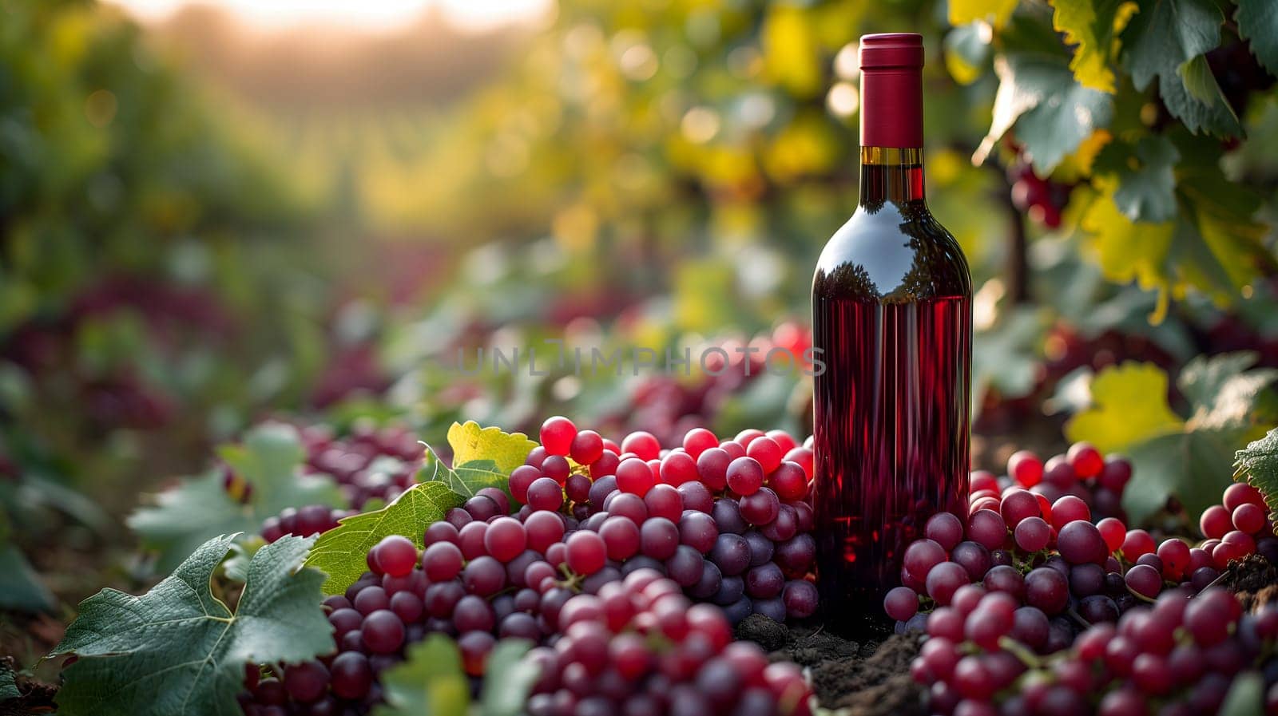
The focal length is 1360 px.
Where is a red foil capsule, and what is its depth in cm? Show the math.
Location: (892, 89)
Edge pixels: (892, 32), (892, 146)
Span in pixels = 146 − 32 = 114 px
Actual span ≈ 5.5 cm
Depth = focal length × actual span ÷ span in pixels = 1360 × 5.5 ÷ 114 = 65.6 cm
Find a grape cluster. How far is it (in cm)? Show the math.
Location: (684, 512)
Edge pixels: (517, 468), (815, 547)
Span in pixels = √((815 − 517)² + (547 − 468)²) = 308 px
Actual span ≈ 15.6 cm
Depth = focal length × actual span ÷ span in pixels = 1360 × 15.6 ÷ 308 = 68.9 cm
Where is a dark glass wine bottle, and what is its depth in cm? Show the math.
Location: (888, 355)
Edge pixels: (873, 611), (904, 33)
Span in pixels = √((904 − 873)² + (611 − 33)²) = 579 px
Actual span ≈ 29.0 cm
Depth = focal length × actual span ÷ span in pixels = 1360 × 29.0 ÷ 579 = 68.1 cm
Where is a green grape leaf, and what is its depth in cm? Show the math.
Location: (225, 512)
Edge pixels: (140, 537), (304, 456)
Span in pixels = √((304 − 140)² + (537 − 456)²) = 183 px
Actual span ≈ 12.2 cm
Depth = focal length × actual span ÷ span in pixels = 1360 × 12.2 ÷ 183 = 90.7 cm
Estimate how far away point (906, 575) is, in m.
0.677
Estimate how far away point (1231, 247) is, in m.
0.893
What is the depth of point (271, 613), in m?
0.641
